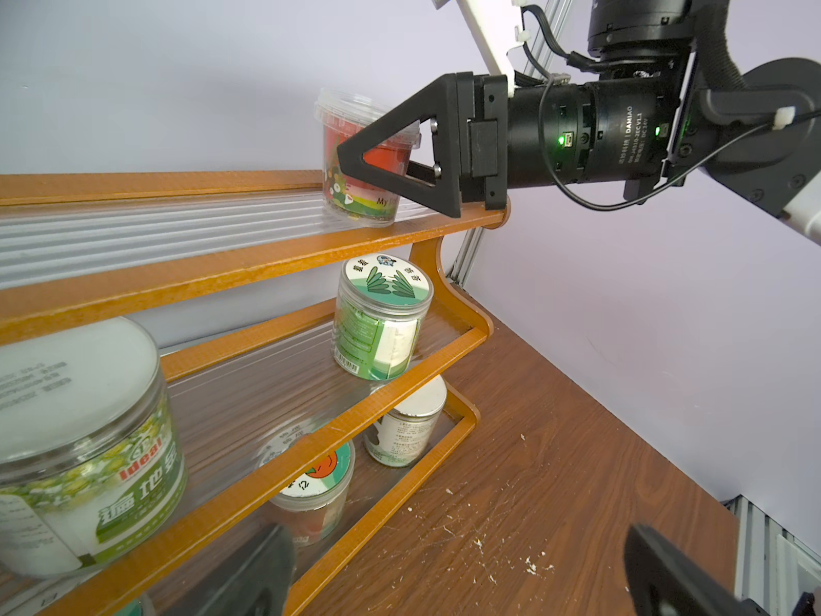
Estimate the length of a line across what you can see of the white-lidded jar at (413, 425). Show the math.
True size ≈ 11.3 cm
Endpoints: (373, 457), (445, 401)
Apparent size = √((445 - 373)² + (457 - 401)²) = 91 px
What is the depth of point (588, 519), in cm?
48.5
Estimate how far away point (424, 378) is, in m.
0.352
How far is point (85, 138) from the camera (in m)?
0.307
